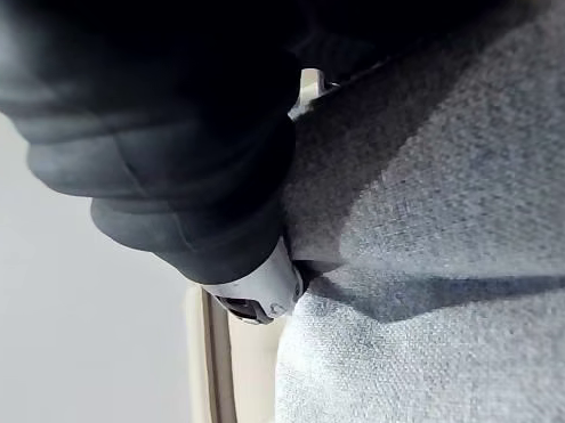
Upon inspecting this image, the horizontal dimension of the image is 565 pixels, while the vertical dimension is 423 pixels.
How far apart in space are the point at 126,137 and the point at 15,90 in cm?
1.1

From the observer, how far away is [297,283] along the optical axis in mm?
90

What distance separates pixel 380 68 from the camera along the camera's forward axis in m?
0.064

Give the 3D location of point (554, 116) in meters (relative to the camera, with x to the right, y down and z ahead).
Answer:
(0.038, -0.013, 0.050)

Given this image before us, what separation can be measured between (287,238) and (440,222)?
0.104 feet

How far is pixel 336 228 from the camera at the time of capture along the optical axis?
2.72 inches

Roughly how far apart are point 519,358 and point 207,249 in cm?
6.1

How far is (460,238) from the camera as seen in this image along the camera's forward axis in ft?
0.195

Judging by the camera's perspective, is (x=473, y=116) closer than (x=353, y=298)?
Yes

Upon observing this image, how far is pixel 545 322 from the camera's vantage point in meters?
0.061

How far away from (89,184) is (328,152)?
4.1cm

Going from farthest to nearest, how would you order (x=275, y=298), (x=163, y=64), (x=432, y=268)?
(x=275, y=298) → (x=432, y=268) → (x=163, y=64)

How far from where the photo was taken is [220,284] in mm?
72

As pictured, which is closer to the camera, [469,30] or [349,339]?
[469,30]

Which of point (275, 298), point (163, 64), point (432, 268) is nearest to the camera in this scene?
point (163, 64)

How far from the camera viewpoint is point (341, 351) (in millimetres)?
82

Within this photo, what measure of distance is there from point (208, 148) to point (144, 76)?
0.011 meters

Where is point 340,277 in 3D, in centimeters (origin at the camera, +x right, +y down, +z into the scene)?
(1.5, 1.7, 8.8)

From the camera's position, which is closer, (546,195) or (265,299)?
(546,195)

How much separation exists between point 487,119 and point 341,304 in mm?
53

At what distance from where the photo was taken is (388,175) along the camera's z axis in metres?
0.062

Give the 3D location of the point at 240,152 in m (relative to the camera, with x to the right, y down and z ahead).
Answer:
(-0.006, -0.009, 0.051)

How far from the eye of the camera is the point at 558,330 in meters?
0.059
